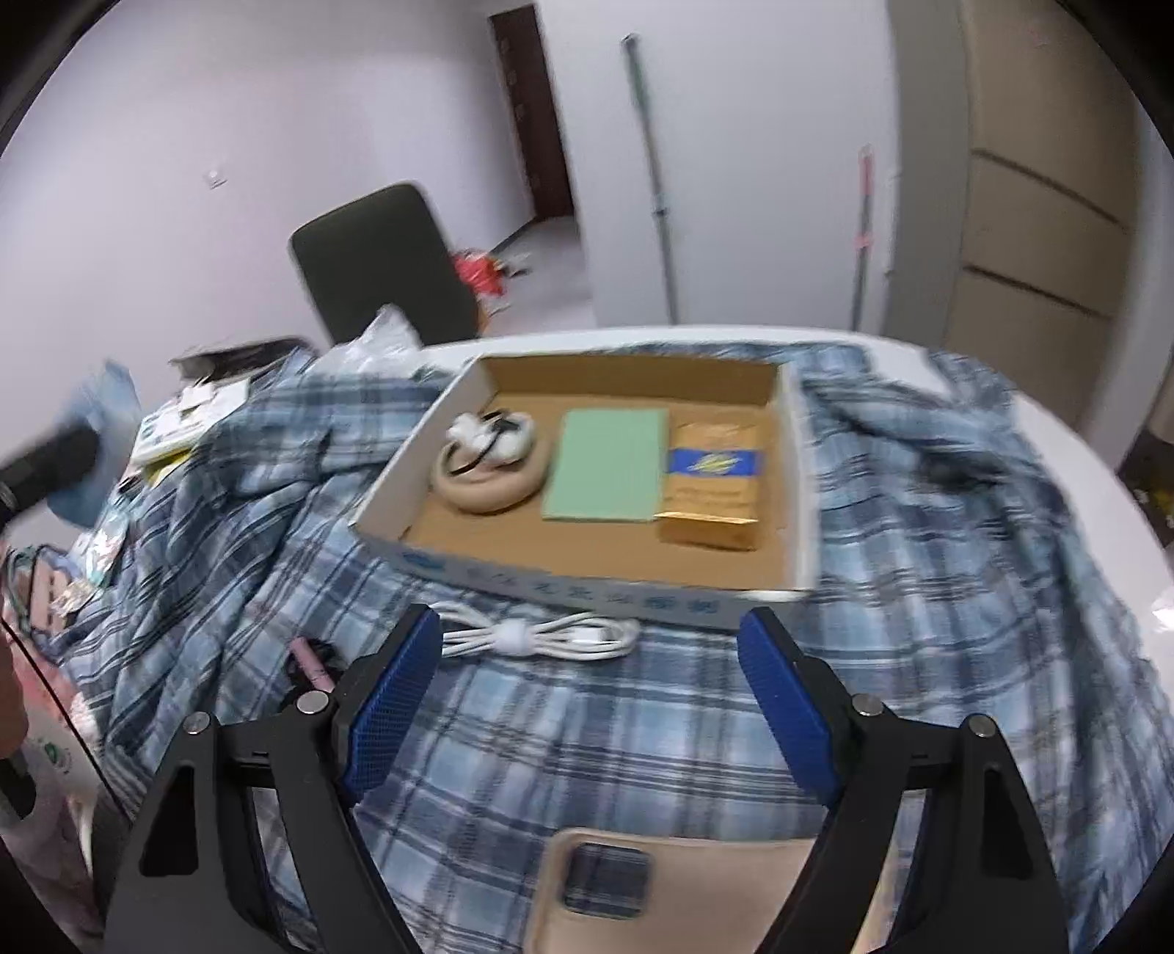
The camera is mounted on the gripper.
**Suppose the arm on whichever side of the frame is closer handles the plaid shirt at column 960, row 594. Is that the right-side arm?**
Yes.

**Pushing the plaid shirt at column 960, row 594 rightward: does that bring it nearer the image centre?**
No.

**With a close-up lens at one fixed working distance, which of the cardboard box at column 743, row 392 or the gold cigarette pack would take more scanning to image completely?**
The cardboard box.

